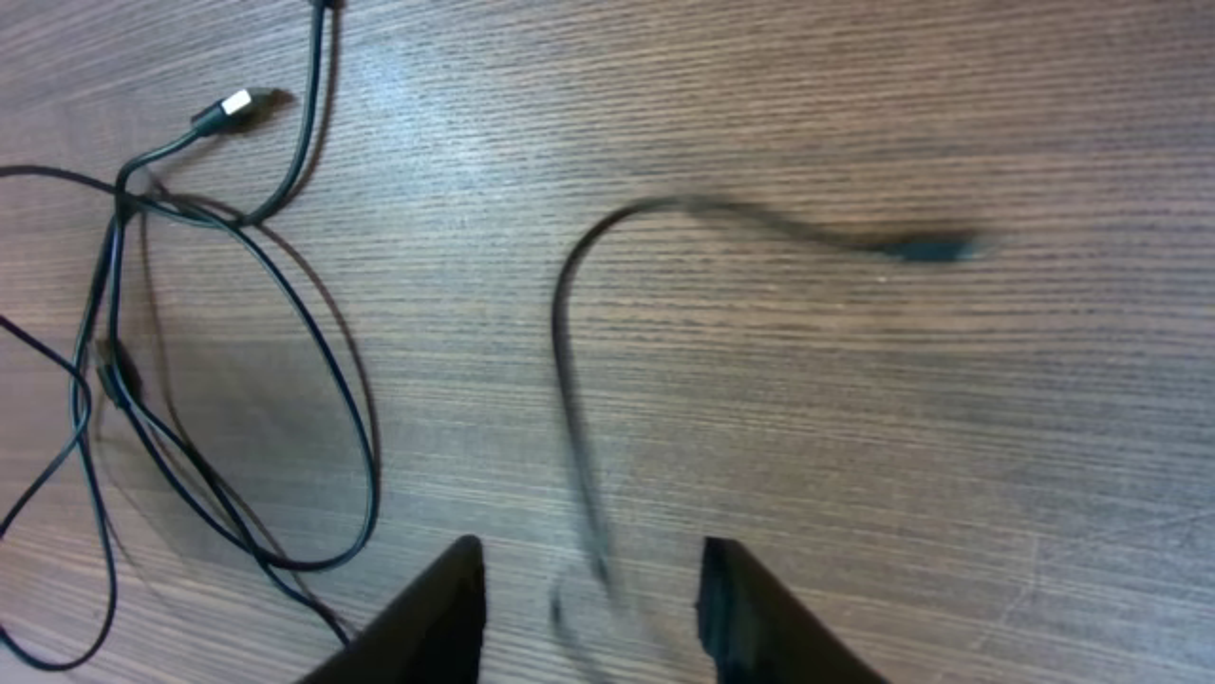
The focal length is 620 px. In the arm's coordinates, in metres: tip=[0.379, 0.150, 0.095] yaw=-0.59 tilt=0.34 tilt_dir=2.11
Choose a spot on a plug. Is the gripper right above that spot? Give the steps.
Plug: pixel (230, 113)
Where the gripper would land: (708, 362)
Error right in the image ~ -0.173 m
Error up in the image ~ 0.077 m
Image right, in the arm's axes = (cos(yaw), sin(yaw)) = (cos(-0.59), sin(-0.59)) = (0.831, -0.556)
Image up, in the arm's axes = (-sin(yaw), cos(yaw)) = (0.556, 0.831)
Move = error right * image right + error up * image up = -0.173 * (0.831, -0.556) + 0.077 * (0.556, 0.831) = (-0.101, 0.160) m
Goal = tip + move = (0.379, 0.150) + (-0.101, 0.160) = (0.278, 0.310) m
Distance to move = sqrt((-0.101)**2 + 0.160**2) = 0.189 m
Lined up (within 0.02 m)? 0.189 >= 0.02, so no
